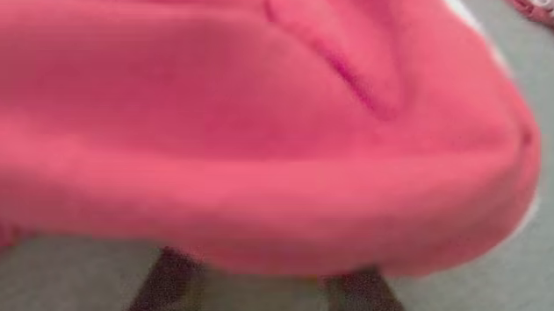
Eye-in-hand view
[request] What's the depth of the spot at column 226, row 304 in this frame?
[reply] 0.108 m
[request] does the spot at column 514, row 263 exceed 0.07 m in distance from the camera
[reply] Yes
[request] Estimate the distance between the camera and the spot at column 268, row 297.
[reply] 0.114 m
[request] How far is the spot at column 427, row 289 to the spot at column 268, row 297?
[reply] 0.057 m
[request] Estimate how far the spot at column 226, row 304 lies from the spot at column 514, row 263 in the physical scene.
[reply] 0.119 m
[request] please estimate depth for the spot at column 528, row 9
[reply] 0.357 m
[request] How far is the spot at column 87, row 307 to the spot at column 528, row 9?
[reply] 0.390 m
